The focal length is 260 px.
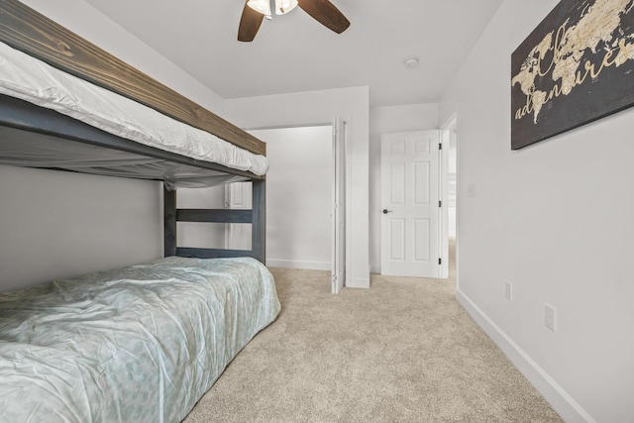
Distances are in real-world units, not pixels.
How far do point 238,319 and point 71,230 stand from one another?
1.31 metres

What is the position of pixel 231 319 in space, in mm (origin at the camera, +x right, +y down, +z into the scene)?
(-505, 637, 1513)

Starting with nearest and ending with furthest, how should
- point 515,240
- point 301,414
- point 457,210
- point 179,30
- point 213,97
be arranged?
point 301,414 < point 515,240 < point 179,30 < point 457,210 < point 213,97

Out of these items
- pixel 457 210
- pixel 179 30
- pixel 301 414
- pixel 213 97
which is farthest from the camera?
pixel 213 97

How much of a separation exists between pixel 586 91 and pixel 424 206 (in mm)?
2452

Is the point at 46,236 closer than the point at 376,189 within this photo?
Yes

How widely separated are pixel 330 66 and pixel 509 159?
6.04ft

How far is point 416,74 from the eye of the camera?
273 cm

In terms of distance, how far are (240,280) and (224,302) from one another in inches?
8.5

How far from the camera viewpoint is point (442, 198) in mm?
3354

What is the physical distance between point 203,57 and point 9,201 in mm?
1868

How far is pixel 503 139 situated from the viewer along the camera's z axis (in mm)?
1721

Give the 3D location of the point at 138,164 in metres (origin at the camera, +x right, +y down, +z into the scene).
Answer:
(-1.05, -0.27, 1.50)

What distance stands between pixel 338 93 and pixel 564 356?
9.66 ft

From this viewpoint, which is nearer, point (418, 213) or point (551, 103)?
point (551, 103)

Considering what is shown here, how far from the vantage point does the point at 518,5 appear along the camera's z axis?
1.57m

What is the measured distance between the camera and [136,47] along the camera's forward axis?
2207 mm

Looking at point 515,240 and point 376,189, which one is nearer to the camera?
point 515,240

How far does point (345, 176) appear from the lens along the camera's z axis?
10.1 feet

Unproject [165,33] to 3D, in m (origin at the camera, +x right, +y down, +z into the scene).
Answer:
(-1.25, -1.48, 2.12)

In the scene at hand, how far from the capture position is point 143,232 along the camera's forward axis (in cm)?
228

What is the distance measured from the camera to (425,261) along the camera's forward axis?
11.2 feet

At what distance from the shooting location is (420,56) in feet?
7.89
